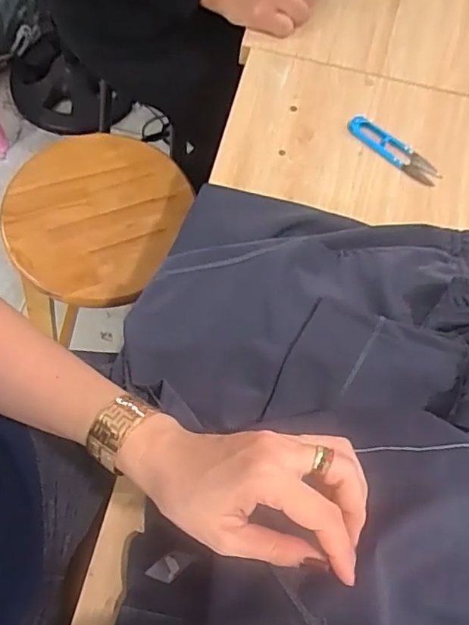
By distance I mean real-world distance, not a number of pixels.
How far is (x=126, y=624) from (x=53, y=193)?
606mm

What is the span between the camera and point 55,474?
0.46 m

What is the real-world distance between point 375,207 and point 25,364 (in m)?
0.45

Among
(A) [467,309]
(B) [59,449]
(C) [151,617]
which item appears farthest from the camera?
(A) [467,309]

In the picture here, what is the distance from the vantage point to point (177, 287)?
556 millimetres

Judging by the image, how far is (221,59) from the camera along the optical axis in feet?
2.73

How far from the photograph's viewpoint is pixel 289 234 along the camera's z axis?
23.24 inches

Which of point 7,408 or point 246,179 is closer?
point 7,408

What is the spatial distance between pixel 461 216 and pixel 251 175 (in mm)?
242

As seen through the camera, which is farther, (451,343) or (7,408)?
(451,343)

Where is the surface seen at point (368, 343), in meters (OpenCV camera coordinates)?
(0.123, 0.032, 0.517)

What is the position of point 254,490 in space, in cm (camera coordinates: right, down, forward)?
(1.0, 9.4, 27.6)

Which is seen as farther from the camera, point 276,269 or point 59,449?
point 276,269

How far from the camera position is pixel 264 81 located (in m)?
0.72

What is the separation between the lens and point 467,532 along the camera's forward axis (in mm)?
313

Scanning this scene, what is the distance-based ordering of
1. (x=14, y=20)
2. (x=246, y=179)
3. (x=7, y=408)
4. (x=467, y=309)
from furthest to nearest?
(x=14, y=20) > (x=246, y=179) > (x=467, y=309) > (x=7, y=408)

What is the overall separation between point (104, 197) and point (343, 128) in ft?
1.11

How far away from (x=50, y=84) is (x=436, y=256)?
135.8 centimetres

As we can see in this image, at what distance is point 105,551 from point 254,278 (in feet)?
0.98

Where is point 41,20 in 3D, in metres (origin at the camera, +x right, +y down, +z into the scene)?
(-0.547, -0.801, 1.620)

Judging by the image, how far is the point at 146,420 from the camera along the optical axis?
33.3cm

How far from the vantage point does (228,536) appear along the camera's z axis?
0.944 ft

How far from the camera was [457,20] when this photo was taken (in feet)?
2.52
